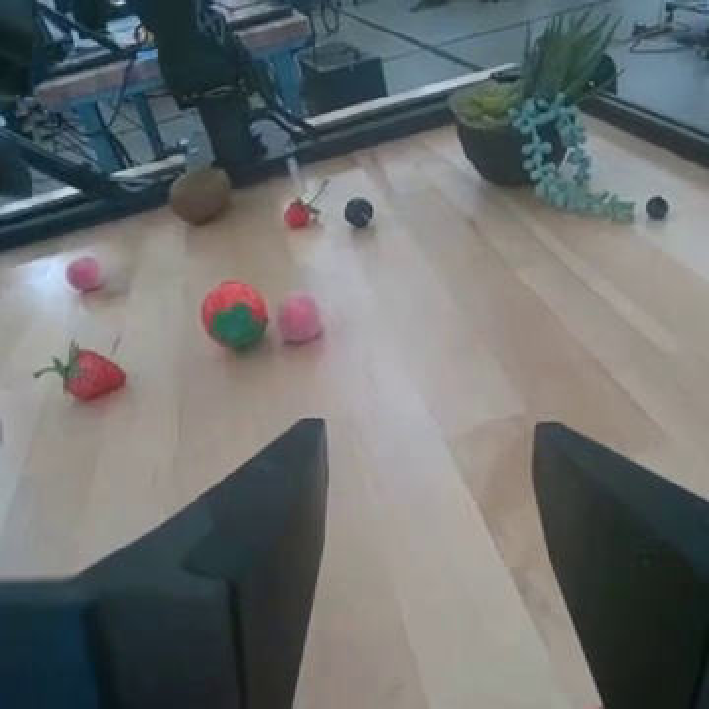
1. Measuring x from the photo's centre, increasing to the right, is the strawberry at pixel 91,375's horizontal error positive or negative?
negative
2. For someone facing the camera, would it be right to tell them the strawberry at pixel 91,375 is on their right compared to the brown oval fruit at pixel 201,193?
yes
